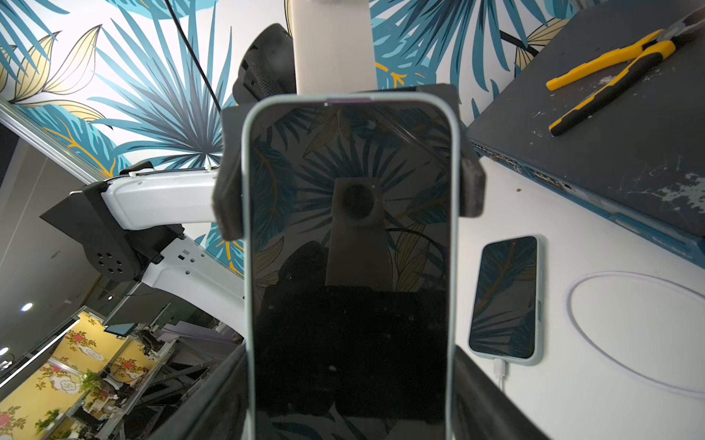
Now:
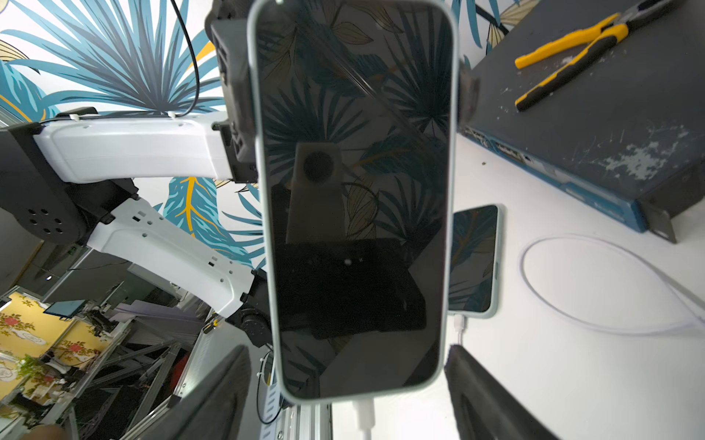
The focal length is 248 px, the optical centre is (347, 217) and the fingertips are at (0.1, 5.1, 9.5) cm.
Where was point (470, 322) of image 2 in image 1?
[512, 368]
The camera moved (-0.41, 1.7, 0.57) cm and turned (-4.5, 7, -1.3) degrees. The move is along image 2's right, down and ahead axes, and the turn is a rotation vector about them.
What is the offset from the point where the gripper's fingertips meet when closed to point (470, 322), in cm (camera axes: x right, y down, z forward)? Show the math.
Match in image 1: (512, 368)
Lens distortion: small, but non-square pixels can throw off triangulation
Depth ≈ 27.8 cm
Right of the camera ≈ 13.9 cm
Down from the camera ≈ 11.0 cm
From the fingertips = (right, down, depth) - fingertips = (13.9, 11.0, 27.8) - (0.1, 5.1, 9.5) = (13.8, 5.9, 18.3) cm
Between the fingers? no
